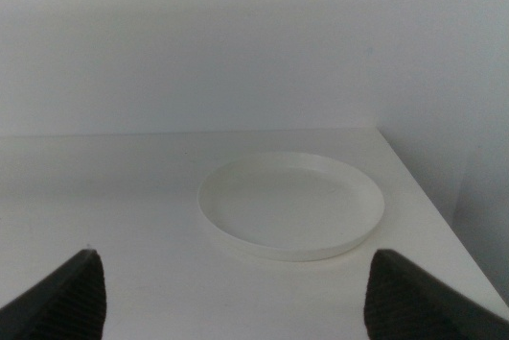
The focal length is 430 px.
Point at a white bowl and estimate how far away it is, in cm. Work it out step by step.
Pixel: (291, 204)
Endpoints: (199, 206), (384, 206)
Size in the image = 384 - 199 = 185 px
Physical size ≈ 18.4 cm
Depth = focal length * physical size / size in the image = 430 * 18.4 / 185 = 42.8 cm
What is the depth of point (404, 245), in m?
0.40
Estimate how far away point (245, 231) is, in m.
0.42
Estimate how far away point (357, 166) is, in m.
0.54
